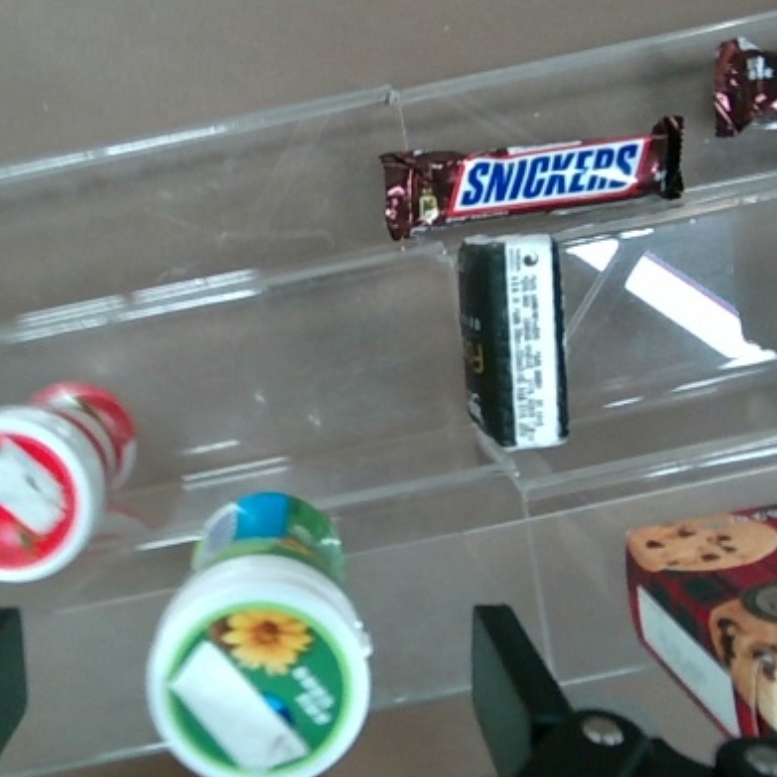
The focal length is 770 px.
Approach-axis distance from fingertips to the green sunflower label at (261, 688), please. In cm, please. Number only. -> 2.4
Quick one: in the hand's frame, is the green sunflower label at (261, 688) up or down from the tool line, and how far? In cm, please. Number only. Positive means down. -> 3.1
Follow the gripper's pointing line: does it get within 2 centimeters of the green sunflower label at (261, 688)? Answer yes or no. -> No.
